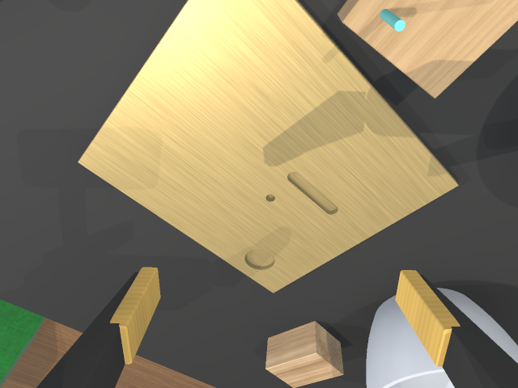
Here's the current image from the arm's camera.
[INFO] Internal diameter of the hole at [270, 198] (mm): 7 millimetres
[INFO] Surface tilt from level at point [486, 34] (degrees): 0°
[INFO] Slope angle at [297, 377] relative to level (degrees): 0°
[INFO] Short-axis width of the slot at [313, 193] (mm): 10 millimetres
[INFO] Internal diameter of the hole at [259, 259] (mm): 26 millimetres
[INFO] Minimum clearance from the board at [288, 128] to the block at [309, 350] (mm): 67 millimetres
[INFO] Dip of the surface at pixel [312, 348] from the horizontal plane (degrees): 90°
